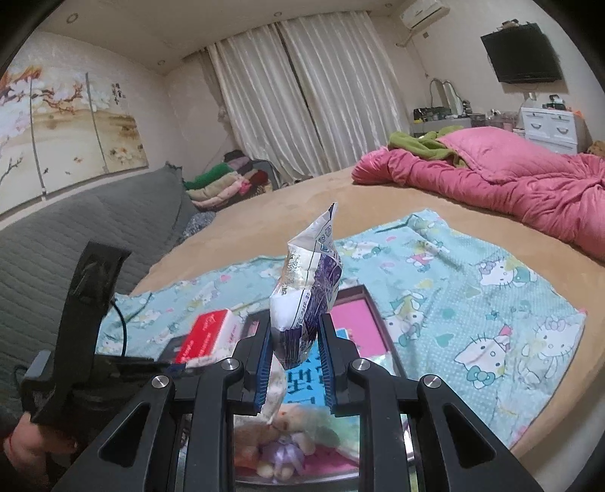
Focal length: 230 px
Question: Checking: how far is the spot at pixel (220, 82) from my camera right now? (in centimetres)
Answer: 216.1

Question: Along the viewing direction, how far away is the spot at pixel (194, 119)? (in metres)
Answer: 2.375

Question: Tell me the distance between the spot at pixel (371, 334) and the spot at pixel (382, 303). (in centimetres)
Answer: 7.3

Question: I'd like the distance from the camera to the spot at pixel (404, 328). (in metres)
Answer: 0.309

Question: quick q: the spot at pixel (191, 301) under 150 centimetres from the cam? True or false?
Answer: true

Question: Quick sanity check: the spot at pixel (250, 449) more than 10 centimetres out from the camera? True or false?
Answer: true

